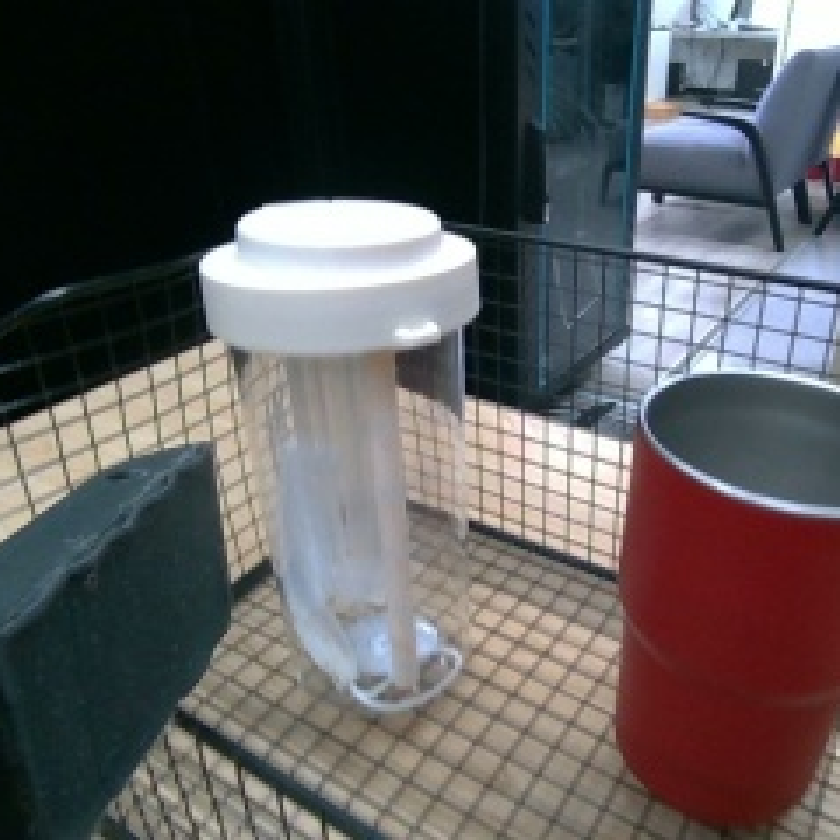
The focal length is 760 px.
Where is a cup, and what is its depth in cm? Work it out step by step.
Location: (789, 477)
Edges: (658, 796), (819, 382)
Apparent span = sqrt((819 - 658)^2 + (796 - 382)^2) = 444 px
Real span ≈ 14.6 cm
Distance from the camera = focal length * real span / apparent span = 760 * 14.6 / 444 = 25.0 cm
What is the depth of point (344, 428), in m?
0.225
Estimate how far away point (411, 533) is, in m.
0.251
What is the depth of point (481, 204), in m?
1.348
